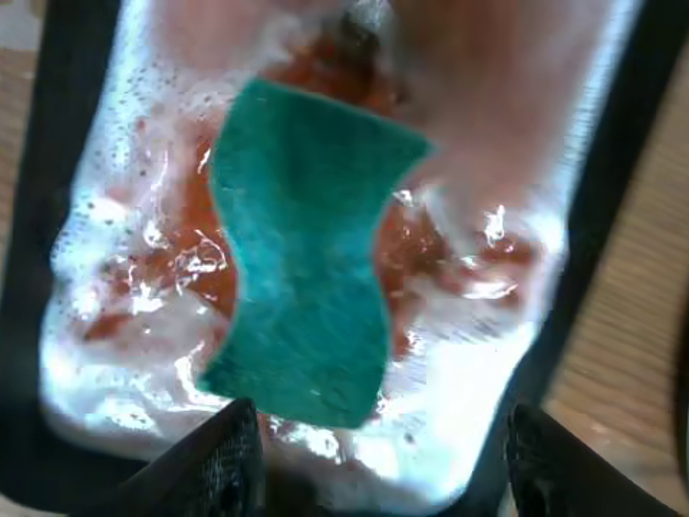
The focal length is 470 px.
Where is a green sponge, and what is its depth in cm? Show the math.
Location: (312, 164)
Edges: (270, 413), (331, 101)
Span in pixels = sqrt((331 - 270)**2 + (413 - 101)**2) = 318 px
Physical span ~ 11.2 cm
Distance = focal length * physical span / span in pixels = 470 * 11.2 / 318 = 16.6 cm
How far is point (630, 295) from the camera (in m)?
0.22
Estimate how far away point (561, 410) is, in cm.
22.7
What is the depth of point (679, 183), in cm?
20.8
